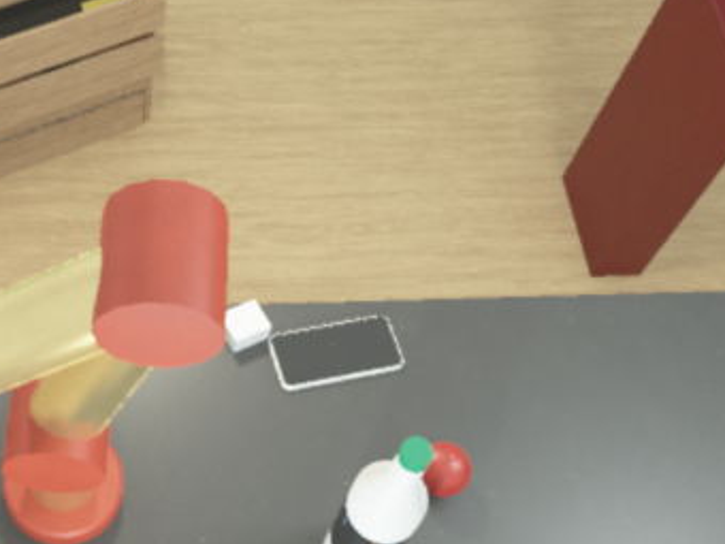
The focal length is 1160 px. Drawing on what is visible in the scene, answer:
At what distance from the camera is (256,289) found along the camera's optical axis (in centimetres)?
257.5

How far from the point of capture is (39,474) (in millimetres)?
1129

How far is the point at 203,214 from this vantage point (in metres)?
0.910

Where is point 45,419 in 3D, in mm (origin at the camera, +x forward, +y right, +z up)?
(1083, -303, -143)

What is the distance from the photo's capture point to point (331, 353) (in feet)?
4.841

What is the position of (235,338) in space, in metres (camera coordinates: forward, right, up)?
(1.436, -0.156, -0.082)

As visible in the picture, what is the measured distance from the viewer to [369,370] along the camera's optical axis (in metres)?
1.473

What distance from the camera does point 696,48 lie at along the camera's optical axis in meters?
2.308

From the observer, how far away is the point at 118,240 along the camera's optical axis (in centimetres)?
88.9

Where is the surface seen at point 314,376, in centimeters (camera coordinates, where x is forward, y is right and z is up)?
(145.3, -6.0, -13.0)

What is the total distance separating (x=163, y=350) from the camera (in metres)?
0.913

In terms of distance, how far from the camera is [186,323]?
876mm
